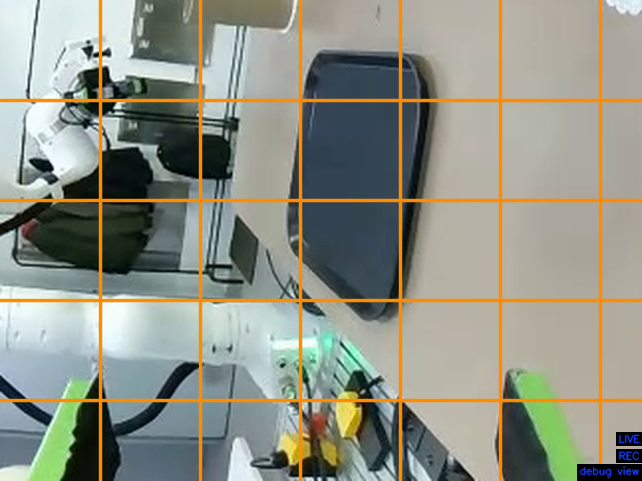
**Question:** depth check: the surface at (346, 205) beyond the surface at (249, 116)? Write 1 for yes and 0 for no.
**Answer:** 0

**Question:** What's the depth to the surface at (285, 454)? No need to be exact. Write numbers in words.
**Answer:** one hundred fifteen centimetres

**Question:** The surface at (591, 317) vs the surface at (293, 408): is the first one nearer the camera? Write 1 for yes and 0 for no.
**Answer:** 1

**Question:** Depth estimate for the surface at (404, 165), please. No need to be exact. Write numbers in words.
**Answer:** sixty-seven centimetres

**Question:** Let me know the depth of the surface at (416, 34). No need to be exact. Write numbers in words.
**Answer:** sixty-seven centimetres

